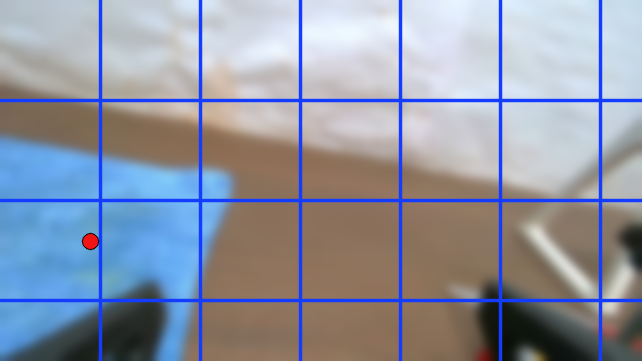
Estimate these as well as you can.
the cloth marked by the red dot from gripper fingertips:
303 millimetres
